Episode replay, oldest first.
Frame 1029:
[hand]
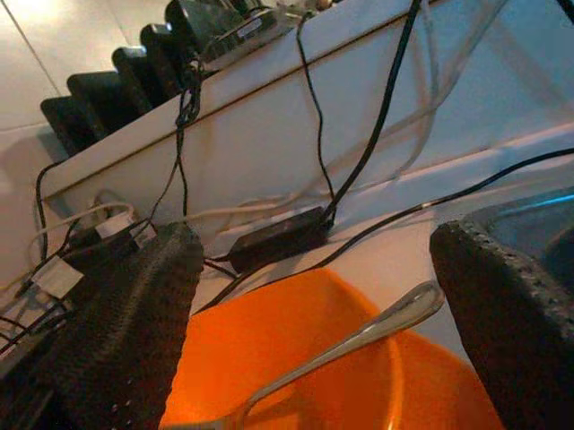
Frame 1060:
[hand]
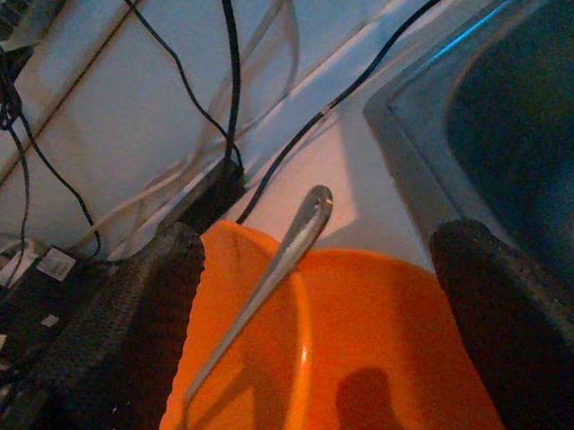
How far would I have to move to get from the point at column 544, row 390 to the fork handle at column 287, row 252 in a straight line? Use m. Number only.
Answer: 0.083
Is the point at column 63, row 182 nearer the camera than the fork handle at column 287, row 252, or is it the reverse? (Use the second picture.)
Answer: fork handle at column 287, row 252
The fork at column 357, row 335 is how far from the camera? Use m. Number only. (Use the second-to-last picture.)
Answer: 0.173
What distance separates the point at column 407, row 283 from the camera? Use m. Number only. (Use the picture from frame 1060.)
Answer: 0.156
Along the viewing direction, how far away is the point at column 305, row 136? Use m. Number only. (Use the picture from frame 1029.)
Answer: 0.422
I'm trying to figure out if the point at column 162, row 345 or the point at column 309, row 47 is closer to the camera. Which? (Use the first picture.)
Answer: point at column 162, row 345
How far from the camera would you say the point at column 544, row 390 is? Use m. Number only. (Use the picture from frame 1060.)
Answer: 0.060
